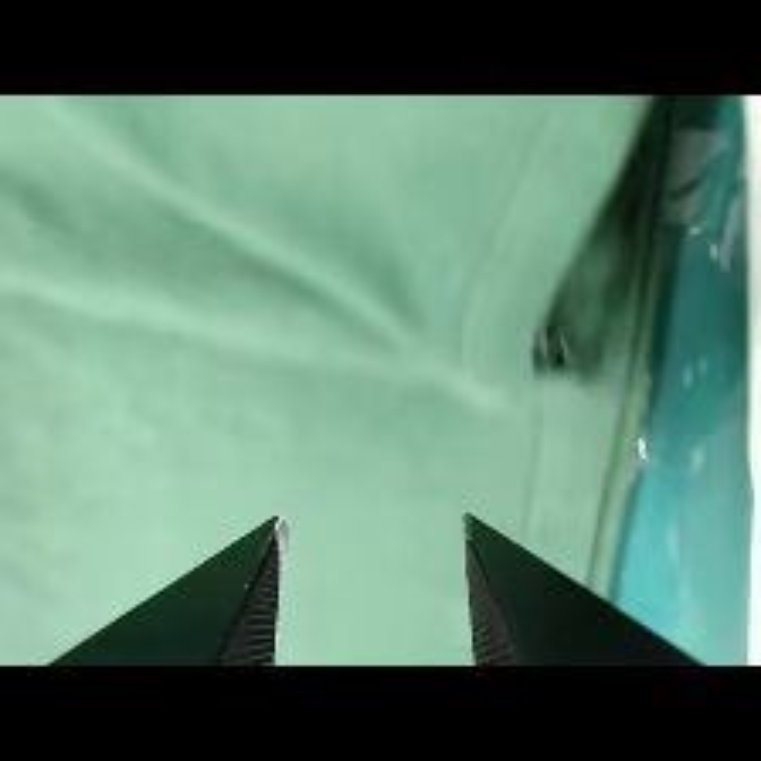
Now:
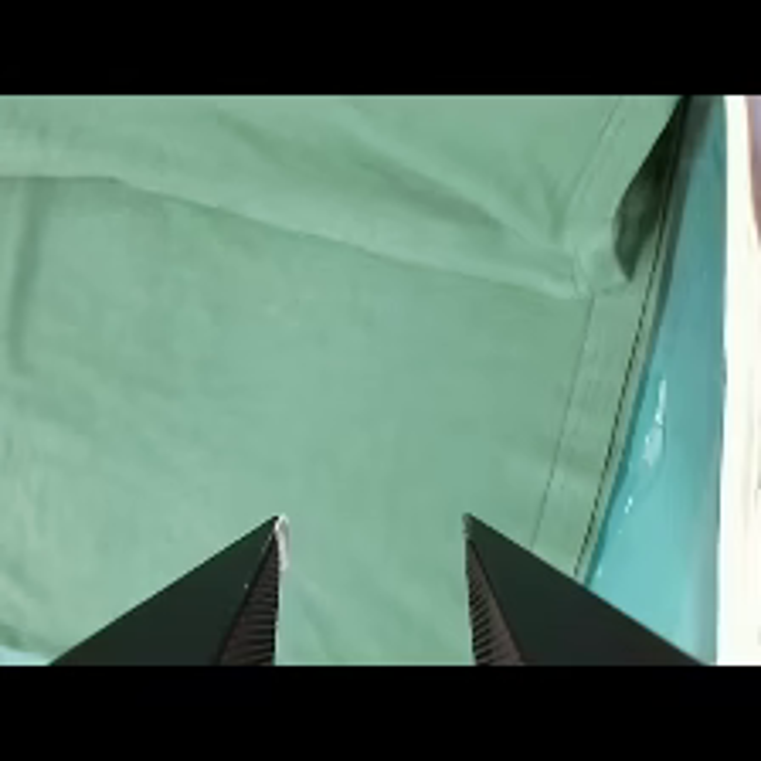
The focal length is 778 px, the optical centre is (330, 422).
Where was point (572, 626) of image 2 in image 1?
on the gripper
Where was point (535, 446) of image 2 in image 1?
hidden
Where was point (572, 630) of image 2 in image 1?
on the gripper
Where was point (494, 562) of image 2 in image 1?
on the gripper
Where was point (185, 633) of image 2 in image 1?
on the gripper
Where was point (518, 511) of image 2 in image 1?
hidden
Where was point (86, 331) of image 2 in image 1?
out of view
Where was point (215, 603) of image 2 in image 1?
on the gripper
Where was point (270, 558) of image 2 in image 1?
on the gripper
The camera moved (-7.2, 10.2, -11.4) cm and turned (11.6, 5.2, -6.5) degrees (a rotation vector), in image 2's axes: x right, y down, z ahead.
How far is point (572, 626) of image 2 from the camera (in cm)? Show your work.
In image 1: it moves with the camera, so can't triangulate
Depth by eye ~ 11.2 cm
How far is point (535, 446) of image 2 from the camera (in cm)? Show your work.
In image 1: hidden, so can't triangulate
Depth by eye ~ 37.9 cm
